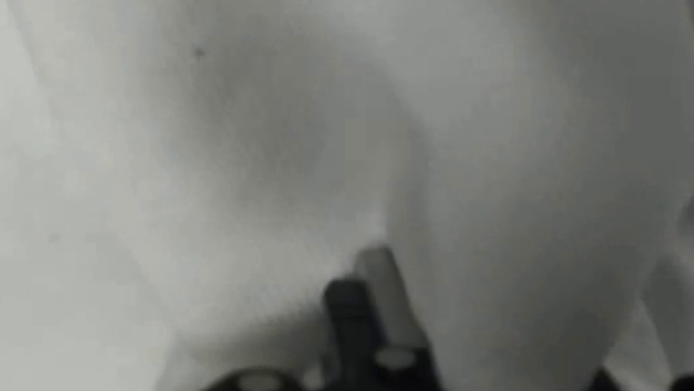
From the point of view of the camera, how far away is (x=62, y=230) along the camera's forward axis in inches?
7.73

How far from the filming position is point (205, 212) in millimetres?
176

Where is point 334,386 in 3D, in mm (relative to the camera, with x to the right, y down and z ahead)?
(-2, 26, 132)

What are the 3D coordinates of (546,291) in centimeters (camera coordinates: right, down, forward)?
(2.7, 1.3, 13.6)

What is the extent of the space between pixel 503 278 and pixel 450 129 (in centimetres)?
2.6

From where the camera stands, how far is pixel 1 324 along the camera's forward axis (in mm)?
210

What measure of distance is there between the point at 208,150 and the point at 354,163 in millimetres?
27

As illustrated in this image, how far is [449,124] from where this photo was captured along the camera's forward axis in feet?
0.49

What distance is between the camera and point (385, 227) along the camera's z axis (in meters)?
0.16

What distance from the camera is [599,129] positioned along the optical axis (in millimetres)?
140

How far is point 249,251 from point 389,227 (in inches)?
1.15

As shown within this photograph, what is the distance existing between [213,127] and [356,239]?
0.107ft

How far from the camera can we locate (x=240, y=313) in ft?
0.59

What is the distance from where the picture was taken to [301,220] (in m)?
0.17

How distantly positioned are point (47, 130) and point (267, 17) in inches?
2.10

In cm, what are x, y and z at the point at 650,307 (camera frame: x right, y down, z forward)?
(5.9, 2.2, 19.4)

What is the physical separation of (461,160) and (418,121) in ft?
0.04

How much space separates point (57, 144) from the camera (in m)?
0.19
